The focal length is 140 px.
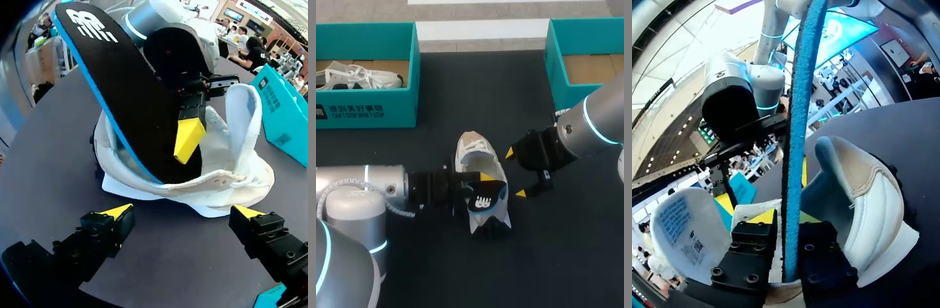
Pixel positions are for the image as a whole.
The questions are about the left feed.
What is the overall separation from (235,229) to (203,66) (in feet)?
0.57

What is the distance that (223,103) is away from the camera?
0.32m

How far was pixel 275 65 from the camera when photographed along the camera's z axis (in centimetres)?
211.1

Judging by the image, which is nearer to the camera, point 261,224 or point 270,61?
point 261,224

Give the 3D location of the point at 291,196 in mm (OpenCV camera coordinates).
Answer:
(362, 116, 206)

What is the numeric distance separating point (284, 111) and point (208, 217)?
1.124 ft

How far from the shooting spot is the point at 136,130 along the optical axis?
89mm

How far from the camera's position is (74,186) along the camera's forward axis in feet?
0.59

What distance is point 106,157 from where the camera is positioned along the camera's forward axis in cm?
11.6

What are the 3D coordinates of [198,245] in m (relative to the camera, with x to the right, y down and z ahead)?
(0.059, 0.137, 0.158)

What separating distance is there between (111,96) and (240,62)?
2.02 m

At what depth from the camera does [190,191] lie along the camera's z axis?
0.383ft

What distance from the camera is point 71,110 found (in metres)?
0.25

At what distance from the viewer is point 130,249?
0.493 feet

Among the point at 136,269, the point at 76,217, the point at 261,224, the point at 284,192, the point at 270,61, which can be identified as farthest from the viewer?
the point at 270,61

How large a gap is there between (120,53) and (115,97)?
3.9cm

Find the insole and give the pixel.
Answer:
[123,96]

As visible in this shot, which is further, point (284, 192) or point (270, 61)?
point (270, 61)
